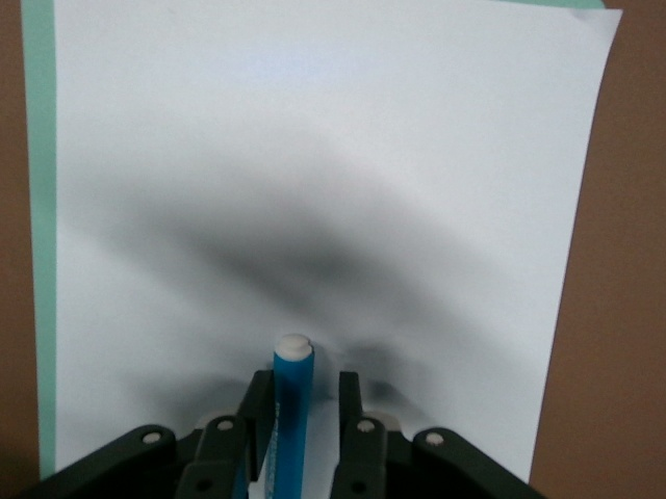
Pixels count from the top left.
**Question:** Please report the distance between the lens and pixel column 456, row 148. Report lengths in centimetres. Roughly is fine. Tell me briefly.
**Answer:** Estimated at 16 cm.

**Question:** Estimate how far from the lens pixel column 260, row 28 is. Report lengths in centimetres. Roughly is fine. Tell me briefly.
**Answer:** About 15 cm.

**Question:** What's the range from the camera to the blue marker at column 291, row 416 (centimetres)? Roughly is fine. Tell me briefly.
**Answer:** It's roughly 16 cm from the lens.

**Question:** Quick one: depth of pixel column 360, row 412 (centimetres)? Roughly is fine. Tell me briefly.
**Answer:** Depth: 13 cm.

**Question:** Depth to pixel column 470, row 49, please. Report lengths in centimetres. Roughly is fine. Tell me briefly.
**Answer:** The camera is 16 cm from pixel column 470, row 49.

**Question:** If I'm looking through this camera, how far away is pixel column 173, row 71 (centimetres)? Roughly is fine. Tell me briefly.
**Answer:** Around 15 cm.

